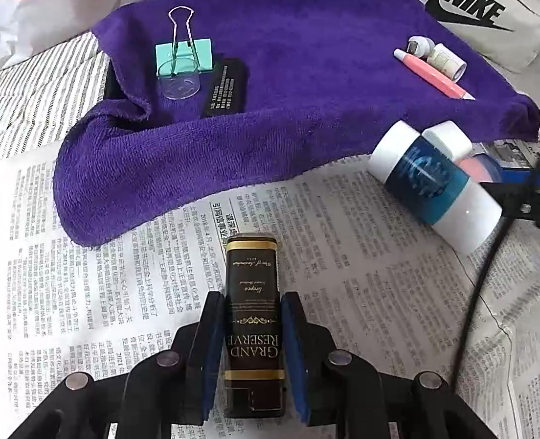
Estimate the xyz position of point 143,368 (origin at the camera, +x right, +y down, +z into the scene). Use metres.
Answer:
(-0.034, 0.041, 0.070)

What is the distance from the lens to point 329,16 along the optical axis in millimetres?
264

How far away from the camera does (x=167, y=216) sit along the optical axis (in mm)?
144

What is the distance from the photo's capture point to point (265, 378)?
0.10 meters

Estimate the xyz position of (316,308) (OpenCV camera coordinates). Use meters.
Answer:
(0.021, 0.039, 0.127)

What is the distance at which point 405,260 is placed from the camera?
0.14 metres

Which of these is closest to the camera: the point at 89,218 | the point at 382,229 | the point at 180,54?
the point at 89,218

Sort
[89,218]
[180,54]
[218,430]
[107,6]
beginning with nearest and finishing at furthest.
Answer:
[218,430] → [89,218] → [180,54] → [107,6]

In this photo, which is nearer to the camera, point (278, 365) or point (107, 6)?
point (278, 365)

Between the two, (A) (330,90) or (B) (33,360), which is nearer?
(B) (33,360)

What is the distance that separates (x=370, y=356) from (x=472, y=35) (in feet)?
1.42

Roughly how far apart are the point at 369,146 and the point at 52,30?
1.110 feet

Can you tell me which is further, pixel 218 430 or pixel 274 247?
pixel 274 247

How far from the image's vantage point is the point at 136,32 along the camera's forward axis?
0.20 metres

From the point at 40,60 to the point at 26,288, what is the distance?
0.881 ft

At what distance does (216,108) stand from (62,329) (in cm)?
14.3

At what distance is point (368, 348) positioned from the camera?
117 mm

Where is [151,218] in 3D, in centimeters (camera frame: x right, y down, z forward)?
(-5.9, -0.1, 14.1)

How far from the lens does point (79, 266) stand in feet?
0.41

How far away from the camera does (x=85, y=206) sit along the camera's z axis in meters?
0.12

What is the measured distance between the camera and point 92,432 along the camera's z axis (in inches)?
1.99

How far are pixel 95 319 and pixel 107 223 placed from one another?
0.05 meters

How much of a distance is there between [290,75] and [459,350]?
8.01 inches
